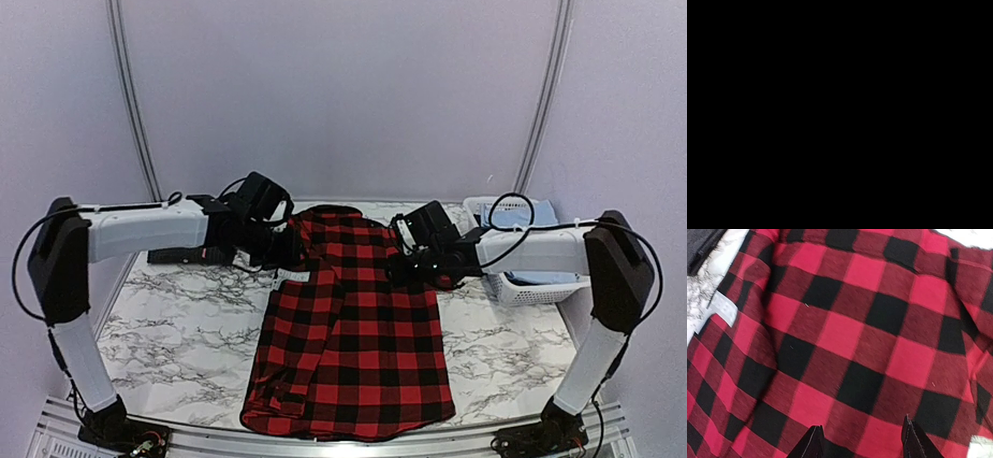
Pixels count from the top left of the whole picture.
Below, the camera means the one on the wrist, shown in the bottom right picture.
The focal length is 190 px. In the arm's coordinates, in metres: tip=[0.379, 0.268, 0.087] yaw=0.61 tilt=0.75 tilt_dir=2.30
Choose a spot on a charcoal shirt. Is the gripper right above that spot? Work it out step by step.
Charcoal shirt: at (709, 233)
Going straight down, the gripper lands at: (866, 417)
Gap right in the picture ~ -0.307 m
Gap up in the picture ~ 0.311 m
Picture right, in the arm's axes = (cos(yaw), sin(yaw)) = (cos(0.61), sin(0.61)) = (0.820, 0.573)
Picture up, in the arm's axes = (-sin(yaw), cos(yaw)) = (-0.573, 0.820)
Move = gap right * picture right + gap up * picture up = -0.307 * (0.820, 0.573) + 0.311 * (-0.573, 0.820) = (-0.430, 0.079) m
New position = tip + move = (0.379, 0.268) + (-0.430, 0.079) = (-0.051, 0.347) m
Distance to move = sqrt((-0.430)**2 + 0.079**2) = 0.437 m
Lined up (within 0.02 m)? 0.437 >= 0.02, so no
